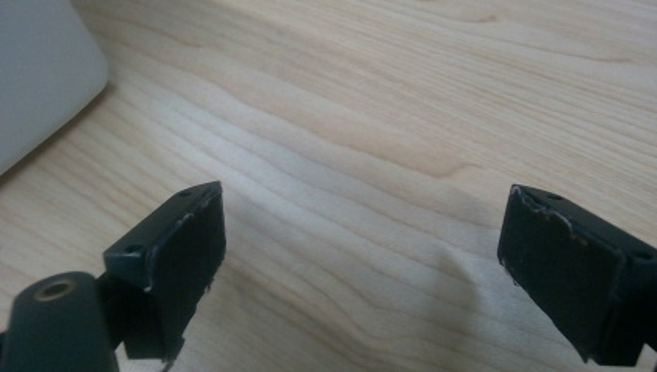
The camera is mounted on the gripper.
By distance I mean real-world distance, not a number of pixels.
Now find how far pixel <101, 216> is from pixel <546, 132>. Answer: roughly 17.5 cm
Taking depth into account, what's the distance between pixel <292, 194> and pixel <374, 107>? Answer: roughly 5.4 cm
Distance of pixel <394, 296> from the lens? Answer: roughly 10.7 cm
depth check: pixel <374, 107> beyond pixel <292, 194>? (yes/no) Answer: yes
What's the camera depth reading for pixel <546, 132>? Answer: roughly 14.0 cm
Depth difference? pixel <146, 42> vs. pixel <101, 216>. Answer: roughly 4.4 cm
